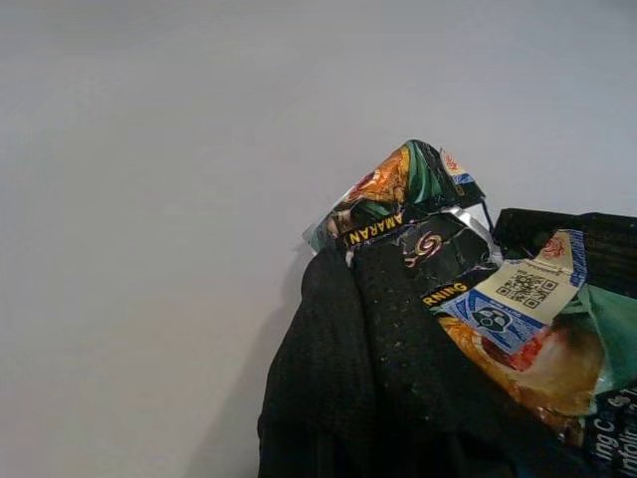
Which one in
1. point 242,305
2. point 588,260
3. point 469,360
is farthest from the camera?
point 242,305

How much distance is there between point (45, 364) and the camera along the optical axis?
11.5 centimetres

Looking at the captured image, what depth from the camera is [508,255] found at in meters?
0.113

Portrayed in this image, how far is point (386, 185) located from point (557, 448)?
74 mm

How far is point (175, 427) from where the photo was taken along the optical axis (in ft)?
0.345

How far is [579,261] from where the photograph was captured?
0.317 feet

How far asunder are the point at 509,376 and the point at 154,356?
0.305 feet

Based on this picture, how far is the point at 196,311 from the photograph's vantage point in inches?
4.99

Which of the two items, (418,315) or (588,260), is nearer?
(418,315)

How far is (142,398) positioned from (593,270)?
0.117m

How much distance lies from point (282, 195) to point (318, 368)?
10.8 cm

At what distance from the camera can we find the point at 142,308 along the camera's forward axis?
0.418 feet

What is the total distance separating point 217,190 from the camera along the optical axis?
16.3 centimetres

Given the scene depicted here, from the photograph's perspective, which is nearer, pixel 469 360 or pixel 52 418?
pixel 469 360

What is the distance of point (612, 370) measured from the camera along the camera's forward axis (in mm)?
74

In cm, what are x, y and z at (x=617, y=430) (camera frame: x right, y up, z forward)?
(5.1, -3.3, 6.9)

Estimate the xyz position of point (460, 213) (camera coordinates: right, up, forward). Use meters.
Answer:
(0.042, 0.007, 0.121)

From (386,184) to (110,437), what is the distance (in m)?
0.099

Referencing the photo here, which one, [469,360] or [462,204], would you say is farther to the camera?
[462,204]

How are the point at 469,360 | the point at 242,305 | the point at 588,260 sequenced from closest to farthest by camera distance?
1. the point at 469,360
2. the point at 588,260
3. the point at 242,305

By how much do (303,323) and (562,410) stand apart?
4.9cm

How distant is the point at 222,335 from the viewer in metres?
0.122

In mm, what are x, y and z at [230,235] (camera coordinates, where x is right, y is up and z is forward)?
(-32, 1, 147)
